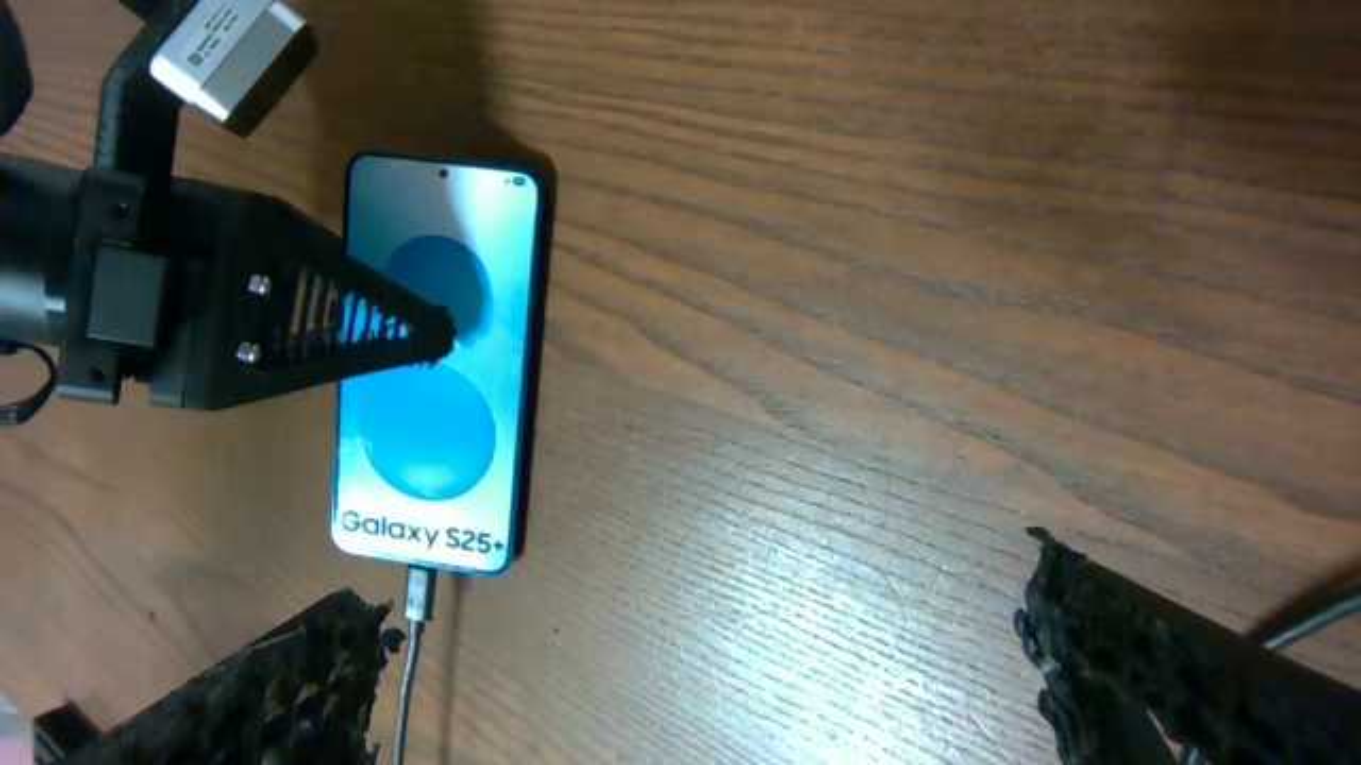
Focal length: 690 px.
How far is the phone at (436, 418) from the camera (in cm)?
26.6
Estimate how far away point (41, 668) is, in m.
0.540
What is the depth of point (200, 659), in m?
0.416
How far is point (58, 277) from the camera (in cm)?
19.1
